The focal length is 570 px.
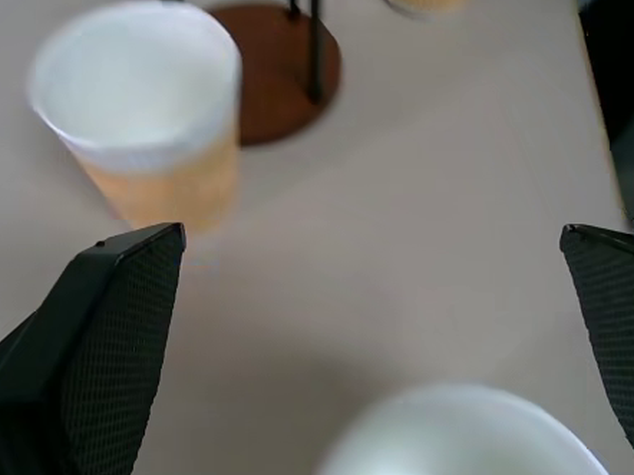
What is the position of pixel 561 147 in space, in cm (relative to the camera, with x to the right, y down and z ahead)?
(12.9, -4.8, 29.6)

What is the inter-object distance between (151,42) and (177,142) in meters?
0.045

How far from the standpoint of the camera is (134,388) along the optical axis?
0.079 meters

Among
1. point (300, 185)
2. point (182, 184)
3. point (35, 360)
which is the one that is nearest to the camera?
point (35, 360)

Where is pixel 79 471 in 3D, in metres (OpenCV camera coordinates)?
(-0.027, 0.026, 0.065)

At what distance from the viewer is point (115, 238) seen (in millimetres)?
91

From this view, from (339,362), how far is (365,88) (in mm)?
153

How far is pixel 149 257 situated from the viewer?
0.086 meters

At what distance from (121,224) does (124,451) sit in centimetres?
19.8

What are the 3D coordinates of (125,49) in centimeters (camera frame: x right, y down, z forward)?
(-7.1, -7.0, 20.4)

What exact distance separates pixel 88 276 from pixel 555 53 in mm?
328

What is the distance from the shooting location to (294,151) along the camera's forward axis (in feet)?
0.939

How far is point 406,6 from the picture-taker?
332 mm

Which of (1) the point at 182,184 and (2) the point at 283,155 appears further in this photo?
(2) the point at 283,155

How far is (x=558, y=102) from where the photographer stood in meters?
0.311

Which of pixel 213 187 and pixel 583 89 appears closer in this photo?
pixel 213 187

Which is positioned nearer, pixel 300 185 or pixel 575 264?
pixel 575 264

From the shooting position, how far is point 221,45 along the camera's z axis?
8.11 inches

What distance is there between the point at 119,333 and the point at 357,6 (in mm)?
309

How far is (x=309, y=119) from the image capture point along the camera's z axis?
11.53 inches

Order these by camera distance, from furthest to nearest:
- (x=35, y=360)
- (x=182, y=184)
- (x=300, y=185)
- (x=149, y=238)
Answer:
(x=300, y=185), (x=182, y=184), (x=149, y=238), (x=35, y=360)

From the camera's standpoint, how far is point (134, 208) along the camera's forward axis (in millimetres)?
226

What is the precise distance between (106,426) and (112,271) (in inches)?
0.75
